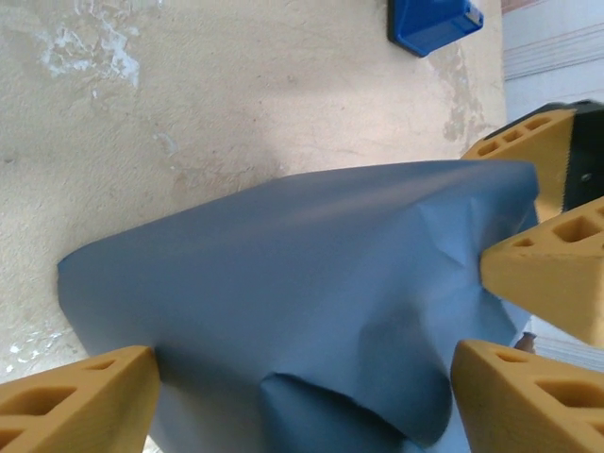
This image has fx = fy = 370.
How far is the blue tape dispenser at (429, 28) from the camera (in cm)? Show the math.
True size ≈ 8.0 cm
Endpoints: (388, 28), (480, 28)
Size in the image = 480 − 388 = 92 px
Distance = focal length × true size / size in the image = 370 × 8.0 / 92 = 32.2 cm
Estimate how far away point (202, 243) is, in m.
0.128
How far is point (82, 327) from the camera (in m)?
0.149
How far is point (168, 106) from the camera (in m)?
0.200
